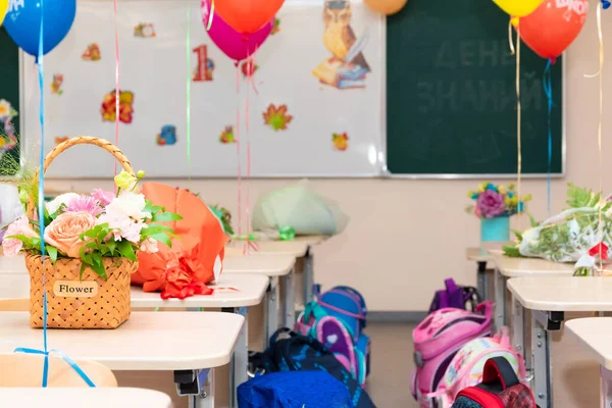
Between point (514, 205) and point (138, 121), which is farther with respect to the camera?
point (138, 121)

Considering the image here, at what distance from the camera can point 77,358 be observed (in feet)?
4.45

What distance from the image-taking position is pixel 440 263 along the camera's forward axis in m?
5.17

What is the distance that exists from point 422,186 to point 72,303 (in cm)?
369

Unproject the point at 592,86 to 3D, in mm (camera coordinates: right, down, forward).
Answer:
(1738, -716, 4980)

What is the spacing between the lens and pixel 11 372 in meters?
1.28

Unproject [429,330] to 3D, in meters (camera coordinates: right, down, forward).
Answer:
(0.49, 0.50, 3.24)

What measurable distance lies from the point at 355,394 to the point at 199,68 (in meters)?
3.05

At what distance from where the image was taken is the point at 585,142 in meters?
4.98

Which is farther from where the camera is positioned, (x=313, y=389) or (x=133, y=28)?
(x=133, y=28)

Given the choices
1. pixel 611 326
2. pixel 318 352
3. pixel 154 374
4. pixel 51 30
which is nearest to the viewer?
pixel 611 326

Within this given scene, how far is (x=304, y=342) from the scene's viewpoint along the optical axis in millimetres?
2736

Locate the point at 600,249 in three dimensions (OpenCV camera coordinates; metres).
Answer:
(0.90, 0.14, 2.50)

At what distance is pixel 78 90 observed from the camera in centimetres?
523

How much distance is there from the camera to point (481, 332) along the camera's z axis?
3.14m

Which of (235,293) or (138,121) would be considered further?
(138,121)

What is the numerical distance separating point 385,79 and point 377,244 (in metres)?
1.03

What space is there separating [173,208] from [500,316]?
159cm

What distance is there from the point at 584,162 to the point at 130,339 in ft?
13.3

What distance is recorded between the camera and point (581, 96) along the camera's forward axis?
16.3ft

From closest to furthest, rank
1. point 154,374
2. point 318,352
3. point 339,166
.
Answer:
point 154,374 → point 318,352 → point 339,166

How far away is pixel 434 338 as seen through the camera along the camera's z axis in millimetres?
3162

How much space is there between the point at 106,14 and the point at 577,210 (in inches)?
139
